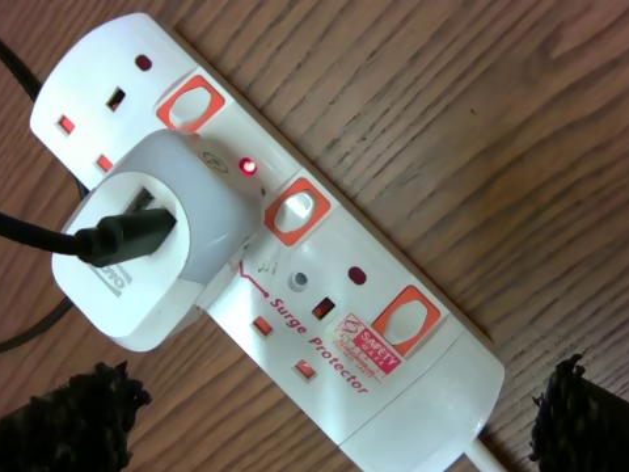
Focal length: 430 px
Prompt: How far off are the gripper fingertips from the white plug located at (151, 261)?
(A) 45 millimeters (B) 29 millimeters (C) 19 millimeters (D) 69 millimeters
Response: D

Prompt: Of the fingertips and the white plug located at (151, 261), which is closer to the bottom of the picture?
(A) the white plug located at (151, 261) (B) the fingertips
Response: B

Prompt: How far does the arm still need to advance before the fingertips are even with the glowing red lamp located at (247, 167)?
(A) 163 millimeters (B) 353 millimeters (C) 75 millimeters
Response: C

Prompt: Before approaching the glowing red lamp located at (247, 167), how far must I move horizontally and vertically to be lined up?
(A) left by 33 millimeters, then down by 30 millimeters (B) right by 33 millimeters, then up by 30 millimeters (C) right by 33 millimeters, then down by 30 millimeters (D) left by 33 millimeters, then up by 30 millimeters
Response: D

